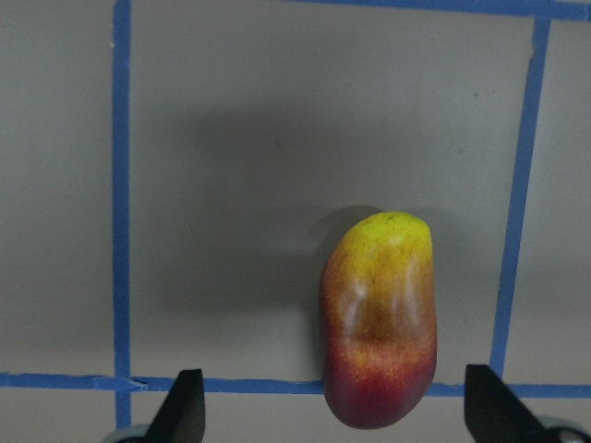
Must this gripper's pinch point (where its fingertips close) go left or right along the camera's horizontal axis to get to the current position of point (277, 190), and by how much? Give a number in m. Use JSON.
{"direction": "left", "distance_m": 0.024}

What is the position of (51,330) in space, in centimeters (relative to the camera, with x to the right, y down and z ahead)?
(-14.9, 6.5, 25.8)

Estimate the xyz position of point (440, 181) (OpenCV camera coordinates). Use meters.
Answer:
(0.083, -0.024, 0.250)

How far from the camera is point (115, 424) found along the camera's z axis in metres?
0.27

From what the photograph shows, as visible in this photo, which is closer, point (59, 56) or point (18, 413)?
point (59, 56)

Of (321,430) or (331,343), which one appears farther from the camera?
(321,430)

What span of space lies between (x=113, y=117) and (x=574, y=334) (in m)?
0.31

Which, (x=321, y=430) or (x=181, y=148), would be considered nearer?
(x=181, y=148)

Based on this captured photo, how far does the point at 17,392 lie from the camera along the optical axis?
0.869ft

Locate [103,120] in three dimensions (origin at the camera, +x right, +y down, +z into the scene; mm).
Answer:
(-108, -57, 238)

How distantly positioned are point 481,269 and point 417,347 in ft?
0.22

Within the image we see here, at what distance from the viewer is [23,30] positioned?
0.23 m

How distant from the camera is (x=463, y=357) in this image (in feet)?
0.89

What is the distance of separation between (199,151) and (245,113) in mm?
33

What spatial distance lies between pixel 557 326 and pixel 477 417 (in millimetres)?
170

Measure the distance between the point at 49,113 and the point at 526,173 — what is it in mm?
274

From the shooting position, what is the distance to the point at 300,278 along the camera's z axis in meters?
0.26

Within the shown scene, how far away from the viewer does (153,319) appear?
0.851ft

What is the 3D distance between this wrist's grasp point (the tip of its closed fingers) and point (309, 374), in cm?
11.5

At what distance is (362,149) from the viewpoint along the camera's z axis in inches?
9.67

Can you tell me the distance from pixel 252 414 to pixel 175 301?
0.09 m

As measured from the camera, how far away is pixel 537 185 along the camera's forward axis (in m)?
0.25

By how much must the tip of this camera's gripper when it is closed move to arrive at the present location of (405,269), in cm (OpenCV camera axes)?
(4.5, -3.3, 6.7)

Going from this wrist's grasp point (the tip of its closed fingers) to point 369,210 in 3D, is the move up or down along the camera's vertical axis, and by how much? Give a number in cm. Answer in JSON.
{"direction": "up", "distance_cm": 6.5}

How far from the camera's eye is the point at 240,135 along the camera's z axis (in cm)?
24.3
